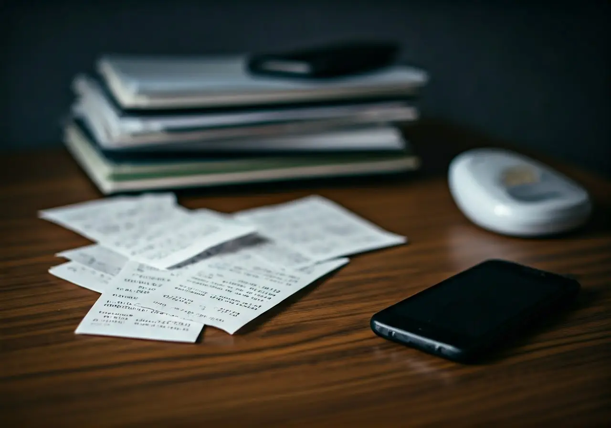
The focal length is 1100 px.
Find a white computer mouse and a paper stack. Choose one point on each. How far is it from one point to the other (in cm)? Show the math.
White computer mouse: at (516, 194), depth ≈ 79.8 cm
Paper stack: at (235, 123), depth ≈ 83.6 cm
Gap in the image plane ≈ 21.3 cm
Depth gap = 83.6 - 79.8 = 3.8 cm
Straight-line distance = √(gap in the image plane² + depth gap²) = √(21.3² + 3.8²) = 21.6 cm
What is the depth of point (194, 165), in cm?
84.5
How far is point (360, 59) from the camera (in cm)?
89.4
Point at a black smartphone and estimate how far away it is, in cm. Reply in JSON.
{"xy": [475, 309], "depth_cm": 63.7}
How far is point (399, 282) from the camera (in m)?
0.696
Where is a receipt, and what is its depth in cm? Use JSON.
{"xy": [233, 290], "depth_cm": 66.8}
